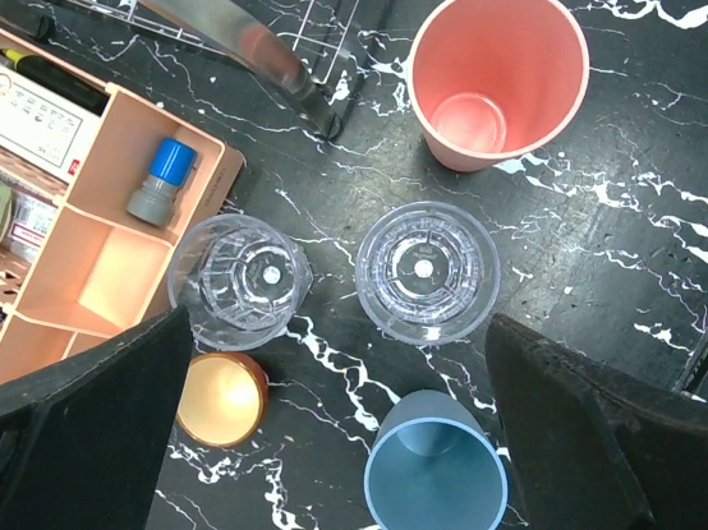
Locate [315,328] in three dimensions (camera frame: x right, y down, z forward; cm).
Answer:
(-3.0, 4.9, 38.9)

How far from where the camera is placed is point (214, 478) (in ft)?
1.314

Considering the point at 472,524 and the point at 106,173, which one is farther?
the point at 106,173

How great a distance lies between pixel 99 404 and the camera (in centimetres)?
9.3

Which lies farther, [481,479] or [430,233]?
[430,233]

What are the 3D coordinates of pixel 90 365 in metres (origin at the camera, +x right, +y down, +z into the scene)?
(-0.052, 0.020, 0.096)

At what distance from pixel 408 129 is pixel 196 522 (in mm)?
356

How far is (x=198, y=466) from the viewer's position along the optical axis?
0.402m

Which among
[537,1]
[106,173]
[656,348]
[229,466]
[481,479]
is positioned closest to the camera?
[537,1]

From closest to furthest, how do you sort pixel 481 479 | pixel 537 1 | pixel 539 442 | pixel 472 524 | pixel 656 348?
pixel 539 442
pixel 537 1
pixel 472 524
pixel 481 479
pixel 656 348

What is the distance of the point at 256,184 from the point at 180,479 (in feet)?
0.810

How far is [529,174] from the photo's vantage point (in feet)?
1.210

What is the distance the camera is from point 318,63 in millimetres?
384

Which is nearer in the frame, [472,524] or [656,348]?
[472,524]

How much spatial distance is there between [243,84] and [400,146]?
0.133 m

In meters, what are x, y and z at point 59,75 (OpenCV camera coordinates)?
(-0.229, -0.147, 0.378)

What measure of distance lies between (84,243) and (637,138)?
0.404 meters

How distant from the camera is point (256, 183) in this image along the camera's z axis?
0.391 meters

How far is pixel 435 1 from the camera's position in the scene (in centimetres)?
37.3

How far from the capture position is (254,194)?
0.392 metres

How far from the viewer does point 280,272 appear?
0.389m

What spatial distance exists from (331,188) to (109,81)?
0.206m

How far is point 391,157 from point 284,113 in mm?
91
